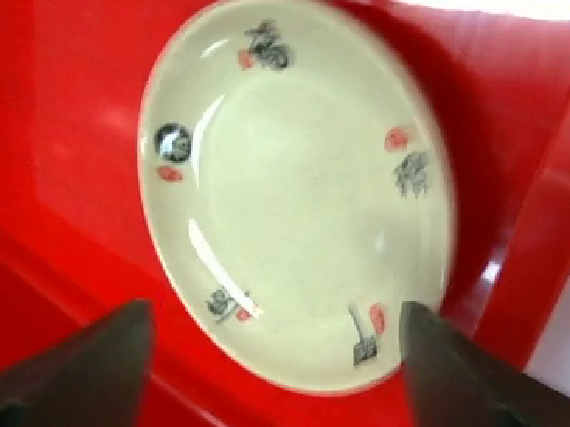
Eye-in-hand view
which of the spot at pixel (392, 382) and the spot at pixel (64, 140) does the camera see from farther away the spot at pixel (64, 140)
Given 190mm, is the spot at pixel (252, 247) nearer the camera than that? no
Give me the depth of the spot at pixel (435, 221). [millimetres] roughly 198mm
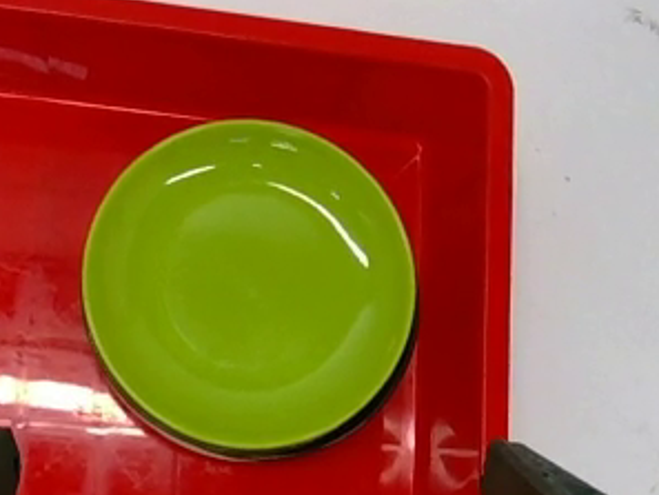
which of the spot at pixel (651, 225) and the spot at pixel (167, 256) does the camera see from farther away the spot at pixel (651, 225)
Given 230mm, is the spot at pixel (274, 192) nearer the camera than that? no
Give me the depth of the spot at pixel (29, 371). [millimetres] roughly 409mm
